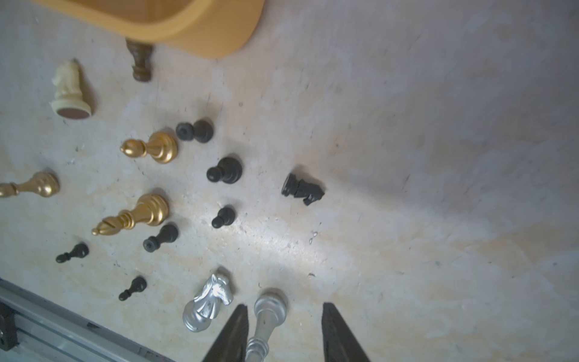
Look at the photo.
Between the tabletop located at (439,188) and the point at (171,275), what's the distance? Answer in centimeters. Looks like 25.3 centimeters.
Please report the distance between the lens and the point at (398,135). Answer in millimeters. 142 millimeters or so.
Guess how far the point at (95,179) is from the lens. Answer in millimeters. That's 204 millimeters.
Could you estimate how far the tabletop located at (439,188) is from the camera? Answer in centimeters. 14.4 centimeters.
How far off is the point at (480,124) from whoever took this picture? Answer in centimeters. Depth: 13.1 centimeters.
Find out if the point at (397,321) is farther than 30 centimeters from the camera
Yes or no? no
